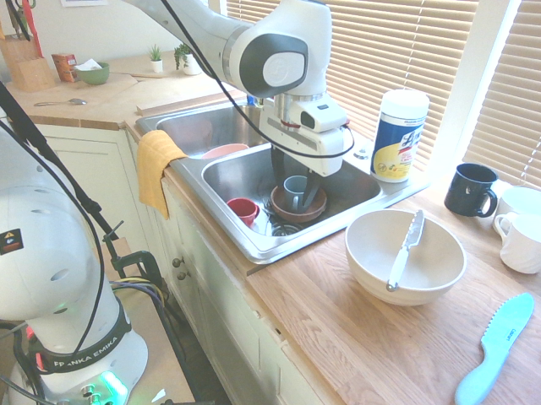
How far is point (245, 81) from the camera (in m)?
0.45
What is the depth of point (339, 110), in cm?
53.4
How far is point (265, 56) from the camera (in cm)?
43.0
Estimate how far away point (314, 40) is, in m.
0.48
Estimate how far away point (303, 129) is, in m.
0.55
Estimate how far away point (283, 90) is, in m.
0.47
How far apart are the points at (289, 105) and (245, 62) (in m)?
0.12
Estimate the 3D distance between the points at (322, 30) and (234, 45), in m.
0.13
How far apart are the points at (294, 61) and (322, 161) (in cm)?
16.8
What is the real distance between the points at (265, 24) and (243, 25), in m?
0.03
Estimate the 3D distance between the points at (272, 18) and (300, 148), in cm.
21.2
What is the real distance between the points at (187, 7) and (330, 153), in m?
0.29
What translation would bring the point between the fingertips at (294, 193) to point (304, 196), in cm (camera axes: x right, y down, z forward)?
1.6, 0.6, -4.6
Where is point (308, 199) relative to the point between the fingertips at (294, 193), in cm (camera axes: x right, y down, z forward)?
2.5, 1.3, -4.5
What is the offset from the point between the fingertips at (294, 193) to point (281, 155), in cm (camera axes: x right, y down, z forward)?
-2.9, -7.6, -2.0
